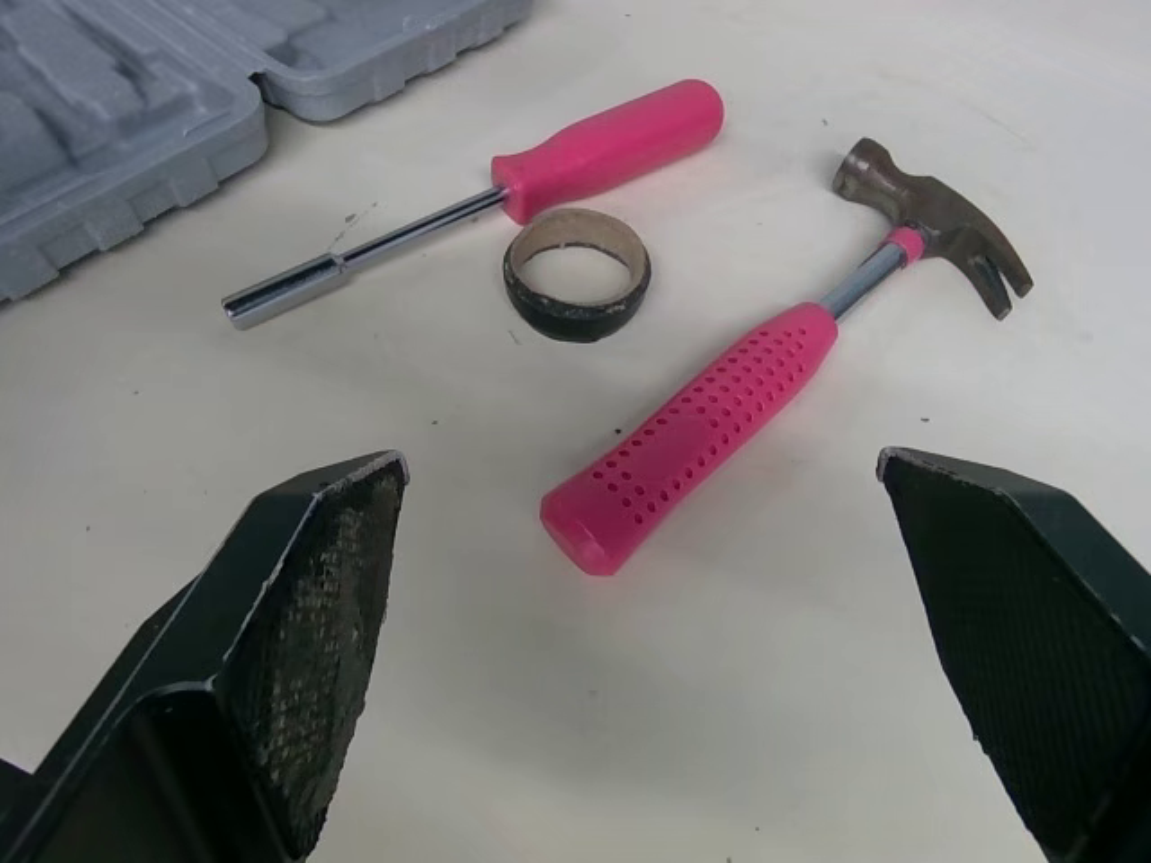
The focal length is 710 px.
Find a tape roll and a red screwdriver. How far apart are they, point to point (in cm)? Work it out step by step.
Tape roll: at (562, 229), depth ≈ 21.2 cm
Red screwdriver: at (633, 139), depth ≈ 22.4 cm
Offset in the image plane ≈ 3.9 cm
Depth offset = 22.4 − 21.2 = 1.2 cm
Straight-line distance = √(offset in the image plane² + depth offset²) = √(3.9² + 1.2²) = 4.1 cm
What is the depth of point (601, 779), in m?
0.138
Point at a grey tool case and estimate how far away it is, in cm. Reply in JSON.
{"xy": [133, 99], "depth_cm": 21.9}
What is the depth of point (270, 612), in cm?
6.1
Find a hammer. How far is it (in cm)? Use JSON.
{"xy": [608, 507], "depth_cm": 15.8}
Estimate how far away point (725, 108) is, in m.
0.252
